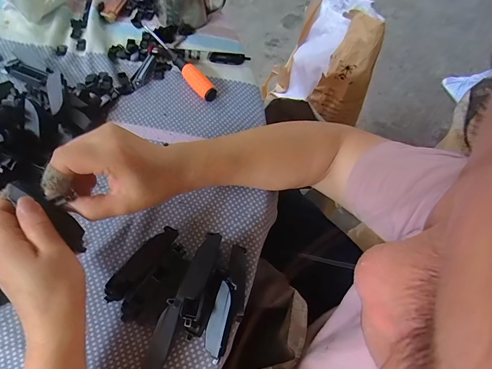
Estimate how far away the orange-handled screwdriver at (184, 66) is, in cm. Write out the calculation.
Edges: (143, 27), (215, 98)
Real size parallel to the image plane ≈ 13.7 cm
Size in the image = sqrt((215 - 143)^2 + (98 - 27)^2) = 101 px
Focal length ≈ 300 px
Distance from the camera = focal length * real size / size in the image = 300 * 13.7 / 101 = 40.7 cm
